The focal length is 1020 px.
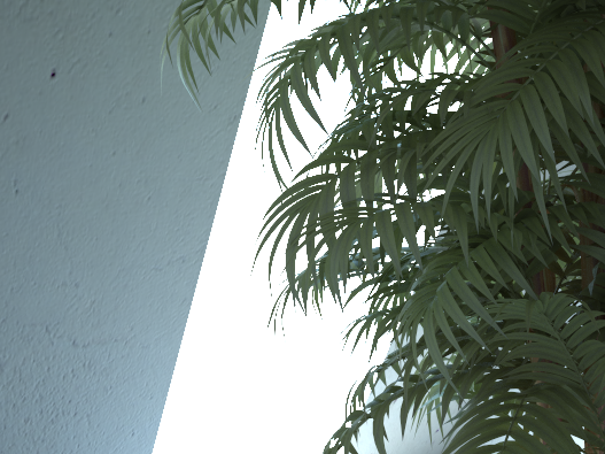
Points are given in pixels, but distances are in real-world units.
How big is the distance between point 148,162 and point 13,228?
298 millimetres

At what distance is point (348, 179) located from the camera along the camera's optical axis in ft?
3.35

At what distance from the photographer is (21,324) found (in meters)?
2.17

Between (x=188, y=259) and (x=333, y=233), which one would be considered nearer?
(x=333, y=233)

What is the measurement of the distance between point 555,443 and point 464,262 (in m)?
0.21

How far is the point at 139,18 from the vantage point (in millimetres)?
1867

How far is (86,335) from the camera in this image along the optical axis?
89.8 inches

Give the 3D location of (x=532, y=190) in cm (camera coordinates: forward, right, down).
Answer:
(119, 27, -4)

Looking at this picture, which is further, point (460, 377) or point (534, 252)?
point (460, 377)

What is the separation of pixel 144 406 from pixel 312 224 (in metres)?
1.63

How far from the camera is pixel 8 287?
6.88 ft

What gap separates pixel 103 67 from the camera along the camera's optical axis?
189cm

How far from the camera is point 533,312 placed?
104cm

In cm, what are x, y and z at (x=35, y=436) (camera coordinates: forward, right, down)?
(240, -64, 50)

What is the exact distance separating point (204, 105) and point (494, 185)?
1099 millimetres

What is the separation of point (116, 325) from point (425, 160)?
1.41 meters

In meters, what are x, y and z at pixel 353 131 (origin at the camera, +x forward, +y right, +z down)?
(1.09, 0.05, -0.10)

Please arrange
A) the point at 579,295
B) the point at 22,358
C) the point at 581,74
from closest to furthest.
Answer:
1. the point at 581,74
2. the point at 579,295
3. the point at 22,358

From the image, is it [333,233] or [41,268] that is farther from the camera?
[41,268]

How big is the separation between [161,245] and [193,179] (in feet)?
0.57

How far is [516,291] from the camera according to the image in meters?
1.19

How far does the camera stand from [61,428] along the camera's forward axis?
95.6 inches

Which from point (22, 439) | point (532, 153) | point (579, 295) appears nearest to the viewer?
point (532, 153)
